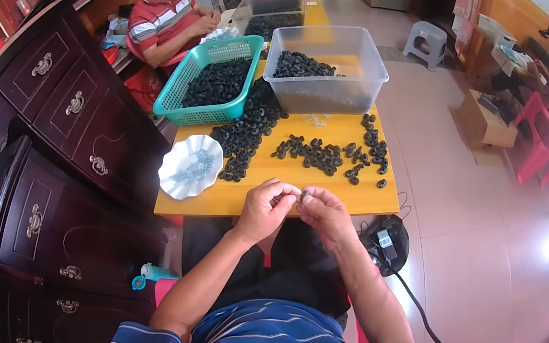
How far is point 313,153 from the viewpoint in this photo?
554mm

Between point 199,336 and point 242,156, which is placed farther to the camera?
point 242,156

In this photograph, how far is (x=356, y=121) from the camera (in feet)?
1.928

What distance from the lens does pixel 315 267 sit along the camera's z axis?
1.624 ft

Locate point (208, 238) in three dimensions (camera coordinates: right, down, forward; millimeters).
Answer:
(-171, 174, 580)

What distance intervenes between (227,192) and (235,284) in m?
0.213

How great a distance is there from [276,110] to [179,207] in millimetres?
357

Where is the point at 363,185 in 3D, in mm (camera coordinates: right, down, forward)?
(197, 29, 495)

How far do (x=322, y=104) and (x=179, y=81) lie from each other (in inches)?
19.12

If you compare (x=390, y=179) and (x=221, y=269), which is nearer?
(x=221, y=269)

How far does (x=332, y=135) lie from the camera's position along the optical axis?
57.5cm

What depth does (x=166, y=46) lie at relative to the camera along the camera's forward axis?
0.874 m

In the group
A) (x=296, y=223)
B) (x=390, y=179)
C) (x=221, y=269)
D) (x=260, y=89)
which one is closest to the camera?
(x=221, y=269)

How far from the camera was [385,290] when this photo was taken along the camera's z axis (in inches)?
13.14

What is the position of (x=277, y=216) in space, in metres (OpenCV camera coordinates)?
(0.005, 0.076, 0.394)

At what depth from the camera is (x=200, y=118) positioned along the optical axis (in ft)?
2.072

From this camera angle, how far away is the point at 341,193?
0.489 meters

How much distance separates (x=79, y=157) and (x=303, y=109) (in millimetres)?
666

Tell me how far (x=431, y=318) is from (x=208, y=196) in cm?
124.2

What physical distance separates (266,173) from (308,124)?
0.176 meters

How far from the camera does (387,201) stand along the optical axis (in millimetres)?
469

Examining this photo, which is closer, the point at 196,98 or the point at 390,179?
the point at 390,179

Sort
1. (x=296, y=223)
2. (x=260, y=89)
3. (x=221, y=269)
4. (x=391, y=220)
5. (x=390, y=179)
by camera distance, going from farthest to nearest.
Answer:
(x=391, y=220) > (x=260, y=89) > (x=296, y=223) > (x=390, y=179) > (x=221, y=269)
